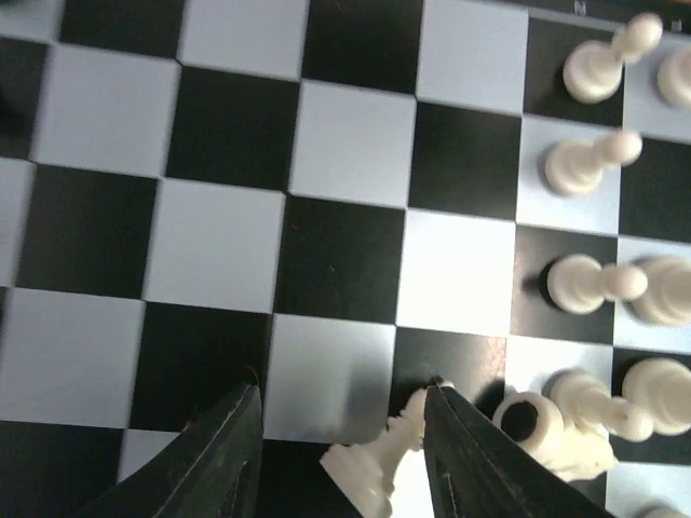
Question: Estimate depth: the surface at (561, 317). A rough figure will do.
Answer: 0.12 meters

Question: Between the surface at (126, 325) and the surface at (502, 368), how far is it? A rough figure will do.
Answer: 0.10 meters

Question: Taking 0.18 meters as the threshold, is the surface at (126, 325) beyond it from the camera?
Answer: no

